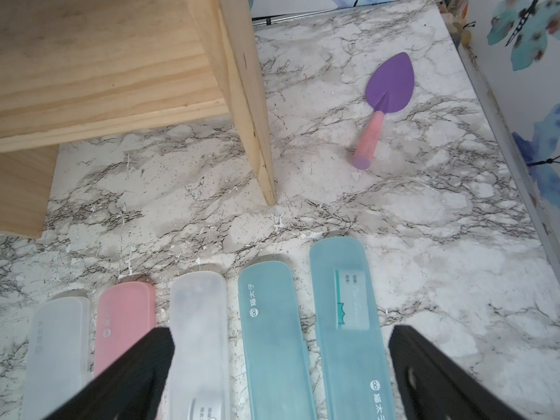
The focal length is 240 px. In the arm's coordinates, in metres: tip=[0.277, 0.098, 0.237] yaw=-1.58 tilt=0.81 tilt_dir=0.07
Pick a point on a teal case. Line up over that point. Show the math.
Teal case: pixel (276, 347)
Going straight down, the gripper lands at: (289, 312)
Gap right in the picture ≈ -0.018 m
Gap up in the picture ≈ -0.039 m
Picture right, in the arm's axes = (cos(yaw), sin(yaw)) = (cos(-1.58), sin(-1.58)) = (-0.009, -1.000)
Picture up, in the arm's axes = (-sin(yaw), cos(yaw)) = (1.000, -0.009)
Move = gap right · picture right + gap up · picture up = -0.018 · (-0.009, -1.000) + (-0.039) · (1.000, -0.009) = (-0.039, 0.018) m
Target = tip + move = (0.277, 0.098) + (-0.039, 0.018) = (0.238, 0.116) m
Length of the move = √((-0.039)² + 0.018²) = 0.043 m
Lined up before moving (within 0.02 m)? 0.043 ≥ 0.02, so no
